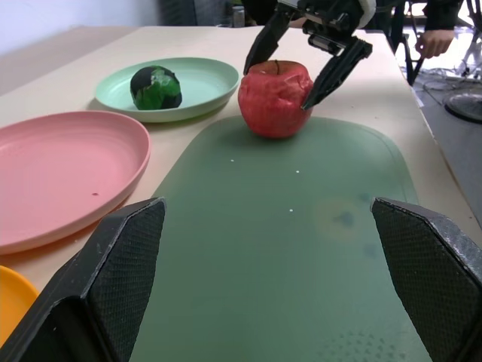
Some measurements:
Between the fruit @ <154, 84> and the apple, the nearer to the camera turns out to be the apple.
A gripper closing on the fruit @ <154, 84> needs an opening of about 5.6 cm.
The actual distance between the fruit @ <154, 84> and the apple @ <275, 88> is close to 14.7 cm.
